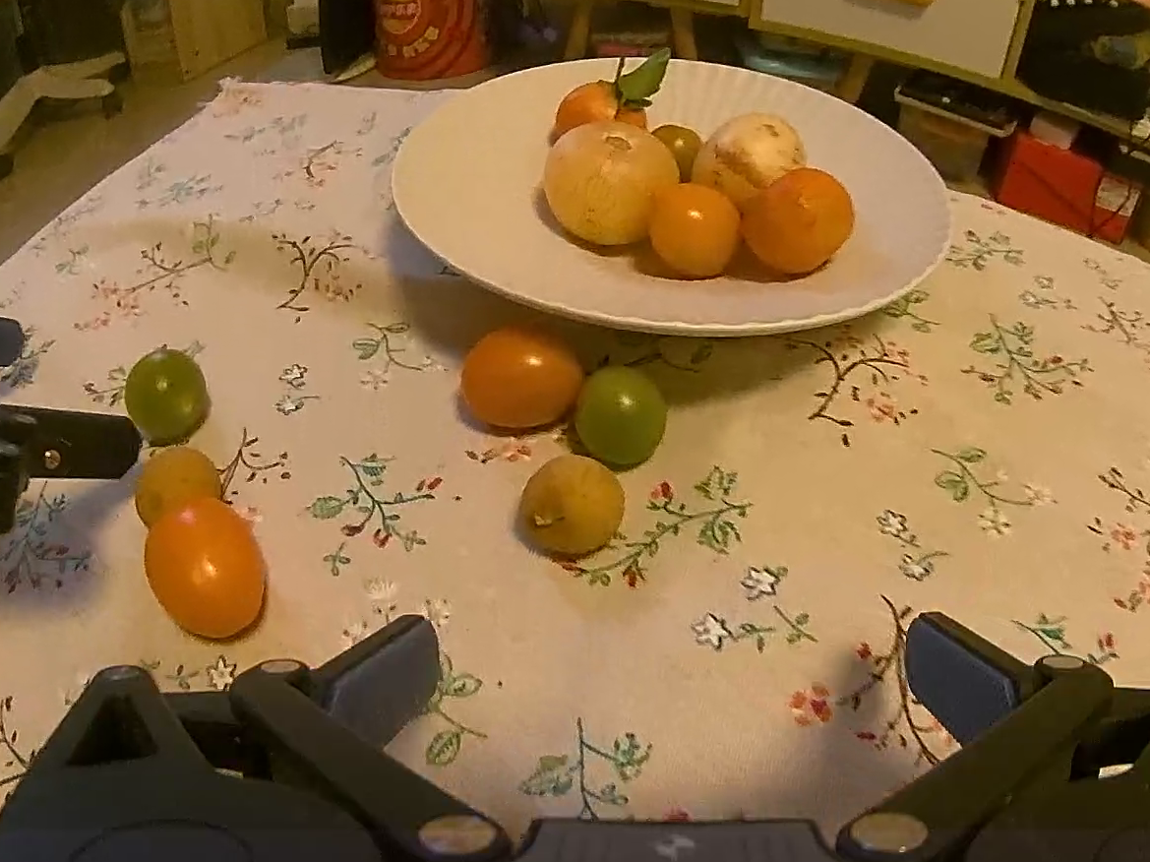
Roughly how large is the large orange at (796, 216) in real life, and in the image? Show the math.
Real size: about 3.2 cm
Edge pixels: (772, 183), (827, 260)
Apparent size = sqrt((827 - 772)^2 + (260 - 183)^2) = 95 px
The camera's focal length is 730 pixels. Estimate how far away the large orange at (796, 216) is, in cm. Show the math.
Depth = focal length * real size / apparent size = 730 * 3.2 / 95 = 24.6 cm
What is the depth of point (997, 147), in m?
1.004
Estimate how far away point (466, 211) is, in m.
0.247
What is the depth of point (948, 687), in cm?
10.9
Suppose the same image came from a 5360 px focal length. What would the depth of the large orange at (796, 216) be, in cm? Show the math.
Depth = focal length * real size / apparent size = 5360 * 3.2 / 95 = 180.5 cm
